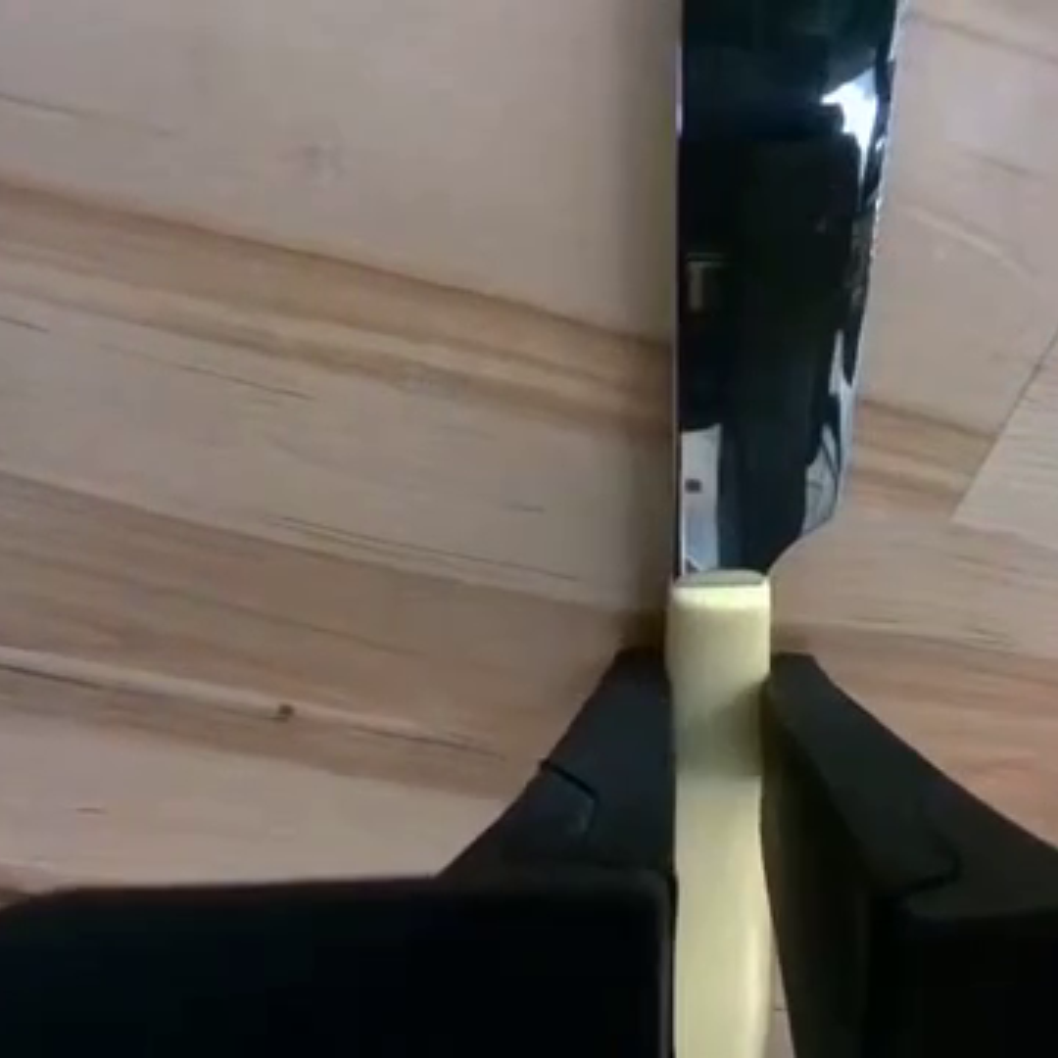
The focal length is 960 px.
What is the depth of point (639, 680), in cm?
9.4
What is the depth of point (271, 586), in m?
0.090
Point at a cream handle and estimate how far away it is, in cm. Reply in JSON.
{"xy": [721, 601], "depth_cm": 8.8}
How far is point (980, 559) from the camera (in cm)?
8.4
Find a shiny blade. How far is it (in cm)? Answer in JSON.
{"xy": [789, 60], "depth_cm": 6.6}
